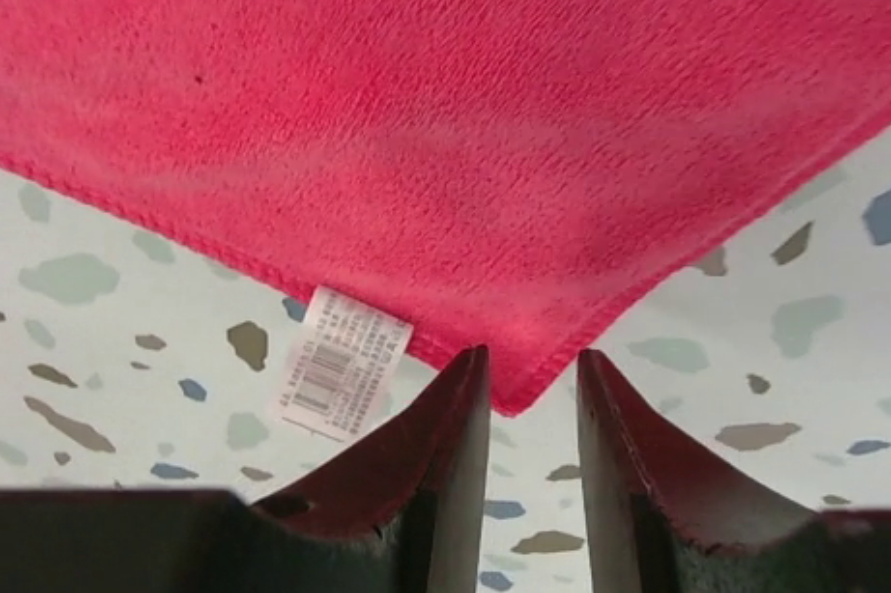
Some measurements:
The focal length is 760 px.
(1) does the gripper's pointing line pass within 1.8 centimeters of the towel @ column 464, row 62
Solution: No.
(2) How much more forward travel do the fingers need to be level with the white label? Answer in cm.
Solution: Roughly 2.1 centimeters.
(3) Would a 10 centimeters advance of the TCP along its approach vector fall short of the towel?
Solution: No.
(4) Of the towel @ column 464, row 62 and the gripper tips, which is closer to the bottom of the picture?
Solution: The gripper tips.
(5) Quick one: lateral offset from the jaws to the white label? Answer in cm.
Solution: Left by 4.7 centimeters.
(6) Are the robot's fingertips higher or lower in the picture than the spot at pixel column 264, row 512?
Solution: Higher.
